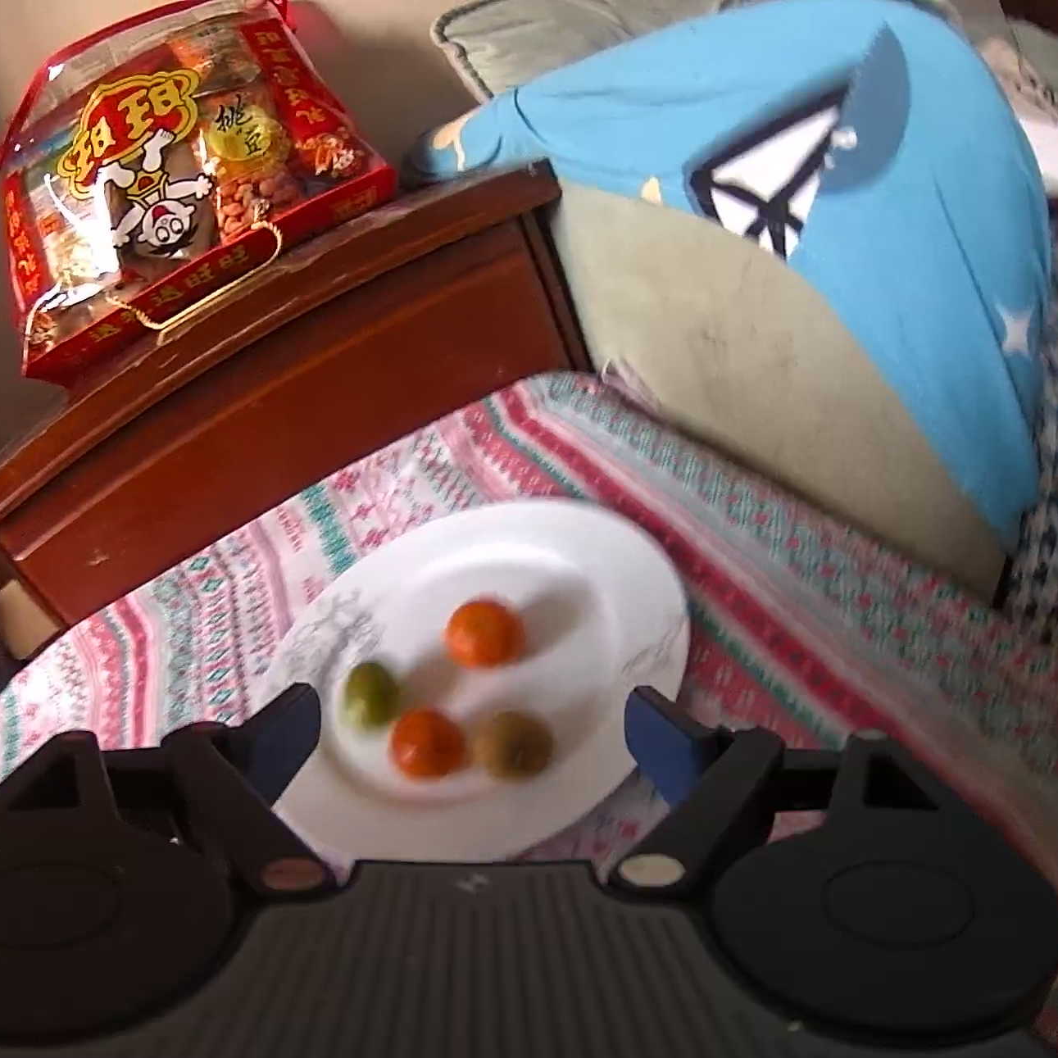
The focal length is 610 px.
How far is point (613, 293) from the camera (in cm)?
36.9
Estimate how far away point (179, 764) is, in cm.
7.9
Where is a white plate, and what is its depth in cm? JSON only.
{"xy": [595, 593], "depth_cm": 27.3}
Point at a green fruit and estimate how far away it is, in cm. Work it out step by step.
Position in the image: (372, 689)
Endpoints: (370, 662), (370, 728)
Size in the image = 728 − 662 = 66 px
Actual size ≈ 2.9 cm
Distance = focal length × actual size / size in the image = 610 × 2.9 / 66 = 26.8 cm
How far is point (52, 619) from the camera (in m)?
0.387
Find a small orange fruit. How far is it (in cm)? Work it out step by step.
Position in the image: (486, 634)
Endpoints: (444, 633), (524, 633)
Size in the image = 524 − 444 = 80 px
Actual size ≈ 3.4 cm
Distance = focal length × actual size / size in the image = 610 × 3.4 / 80 = 25.9 cm
